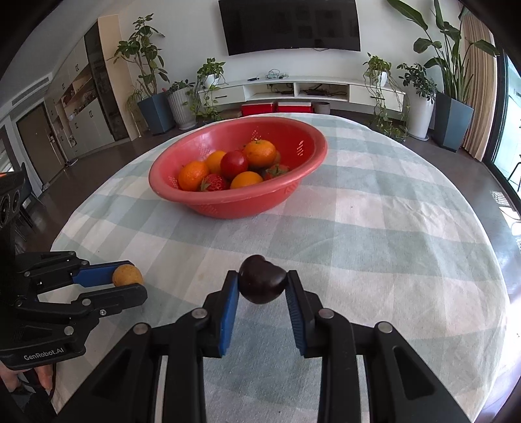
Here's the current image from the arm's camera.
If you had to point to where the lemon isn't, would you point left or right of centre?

right

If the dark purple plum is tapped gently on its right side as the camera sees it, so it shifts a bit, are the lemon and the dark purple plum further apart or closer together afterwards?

closer together

